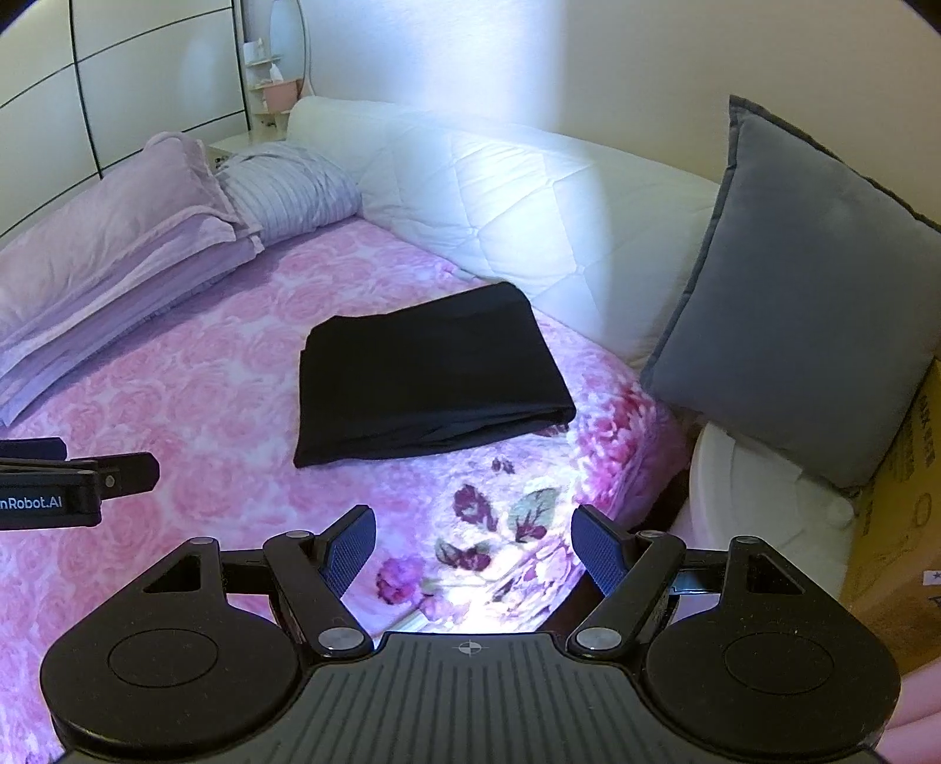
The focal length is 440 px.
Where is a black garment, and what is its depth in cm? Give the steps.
Position in the image: (462, 369)
Edges: (300, 402), (549, 352)
Span in pixels = sqrt((549 - 300)^2 + (402 - 352)^2) = 254 px
Actual span: about 35.7 cm
Distance from the camera = focal length * actual span / span in pixels = 440 * 35.7 / 254 = 61.8 cm
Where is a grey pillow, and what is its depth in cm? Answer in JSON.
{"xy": [801, 335], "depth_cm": 41.8}
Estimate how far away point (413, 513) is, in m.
0.481
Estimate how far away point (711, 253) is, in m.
0.470
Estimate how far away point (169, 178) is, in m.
0.670
